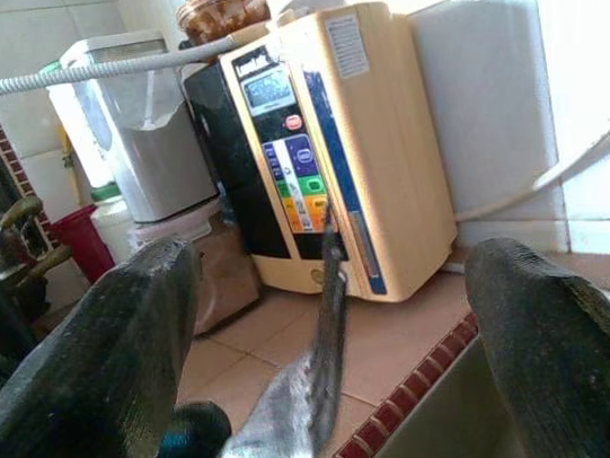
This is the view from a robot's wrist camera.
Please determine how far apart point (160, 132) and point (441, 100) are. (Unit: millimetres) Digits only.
323
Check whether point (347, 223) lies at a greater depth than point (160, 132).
No
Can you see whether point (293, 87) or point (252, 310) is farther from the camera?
point (252, 310)
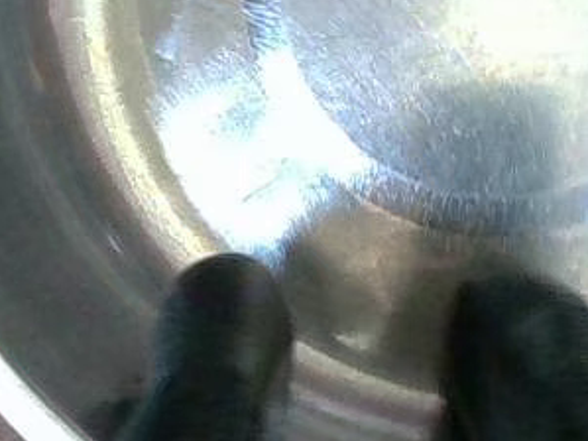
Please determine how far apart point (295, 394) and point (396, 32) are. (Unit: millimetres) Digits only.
56
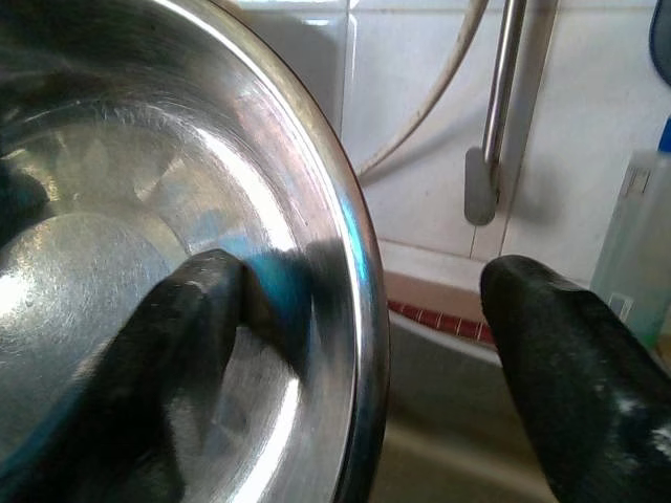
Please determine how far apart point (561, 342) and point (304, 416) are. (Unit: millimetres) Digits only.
61
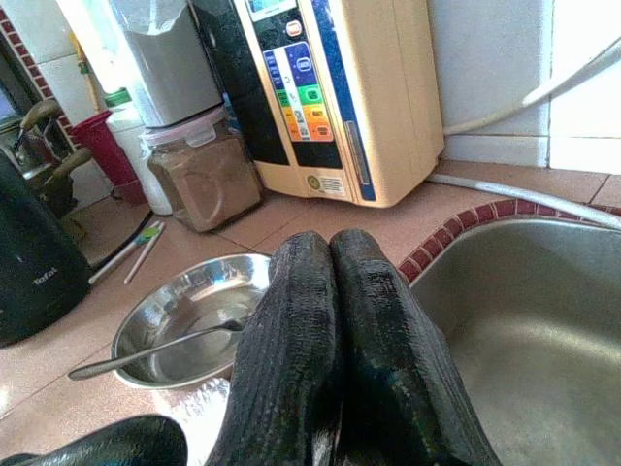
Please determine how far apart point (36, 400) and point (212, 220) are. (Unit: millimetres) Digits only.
262
